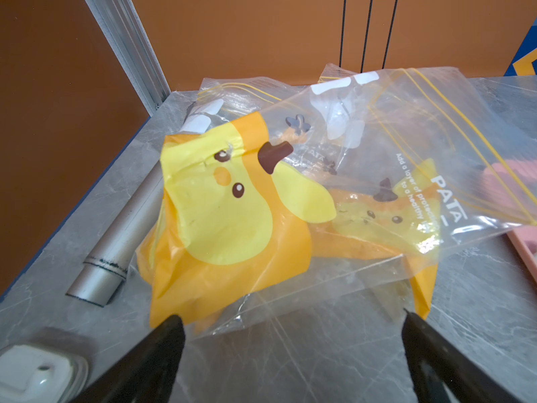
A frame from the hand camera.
The ziploc bag at (279, 182): how far in front of the fingers, along the direction the hand points (centimeters)? -> 6.2 cm.
what's the side-to-side gap from the fingers to the silver metal cylinder
I need it in centimeters. -> Left: 13.6 cm.
Determine the lateral and vertical displacement of the end effector required to align it with the ziploc bag at (279, 182) in the end effector's frame. I need it in centimeters. -> Left: 0.9 cm and up: 3.5 cm.
From this vantage point, how far off is the silver metal cylinder (centimeters)? -> 16.0 cm.
